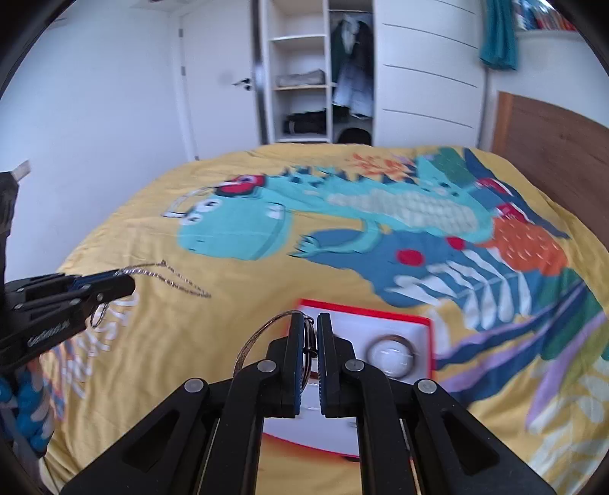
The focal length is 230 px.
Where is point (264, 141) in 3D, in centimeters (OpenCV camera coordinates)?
(-39.9, -104.0, 185.2)

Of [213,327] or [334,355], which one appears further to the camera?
[213,327]

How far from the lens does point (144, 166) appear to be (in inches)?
60.24

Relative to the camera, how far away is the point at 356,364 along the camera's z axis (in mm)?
77

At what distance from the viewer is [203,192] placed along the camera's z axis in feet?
2.507

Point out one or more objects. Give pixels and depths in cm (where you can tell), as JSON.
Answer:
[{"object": "box", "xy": [418, 324], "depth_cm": 31.6}, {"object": "chain", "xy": [178, 281]}, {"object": "white door", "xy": [213, 83], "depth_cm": 151.5}, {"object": "thin wire hoop", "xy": [263, 335]}, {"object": "open wardrobe", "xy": [304, 76], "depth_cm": 125.4}]

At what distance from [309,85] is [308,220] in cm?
120.0

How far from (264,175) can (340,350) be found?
801 millimetres

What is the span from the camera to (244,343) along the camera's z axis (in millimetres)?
334

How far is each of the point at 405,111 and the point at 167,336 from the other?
154.7cm

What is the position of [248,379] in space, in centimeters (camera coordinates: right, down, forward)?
(-2.0, 4.0, 6.9)

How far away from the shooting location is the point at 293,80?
1.231 metres

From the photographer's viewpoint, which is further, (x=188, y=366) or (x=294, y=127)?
(x=294, y=127)

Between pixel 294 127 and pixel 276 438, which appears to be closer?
pixel 276 438

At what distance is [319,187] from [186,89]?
208.4 cm

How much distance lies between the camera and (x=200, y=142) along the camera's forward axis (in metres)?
1.974

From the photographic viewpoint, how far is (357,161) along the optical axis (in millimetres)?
903

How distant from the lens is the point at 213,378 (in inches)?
11.42
